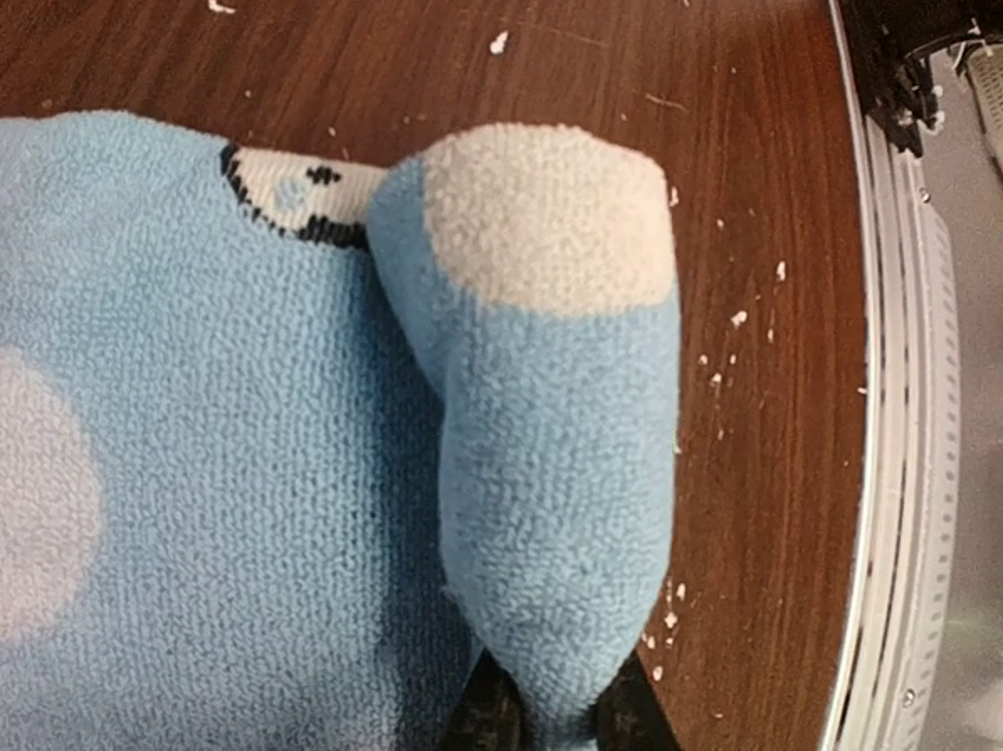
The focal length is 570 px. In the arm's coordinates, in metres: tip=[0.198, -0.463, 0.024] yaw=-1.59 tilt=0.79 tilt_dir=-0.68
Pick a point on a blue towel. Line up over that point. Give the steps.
Blue towel: at (338, 415)
Spot straight below the gripper: (507, 630)
Offset right in the picture ≈ -0.039 m
Offset up in the picture ≈ 0.042 m
Picture right, in the arm's axes = (cos(yaw), sin(yaw)) = (cos(-1.59), sin(-1.59)) = (-0.019, -1.000)
Picture up, in the arm's axes = (-sin(yaw), cos(yaw)) = (1.000, -0.019)
Move = offset right × picture right + offset up × picture up = -0.039 × (-0.019, -1.000) + 0.042 × (1.000, -0.019) = (0.043, 0.038) m
Goal = tip + move = (0.198, -0.463) + (0.043, 0.038) = (0.241, -0.425) m
Distance to move = √(0.043² + 0.038²) = 0.057 m
Already lined up (within 0.02 m)? 0.057 ≥ 0.02, so no
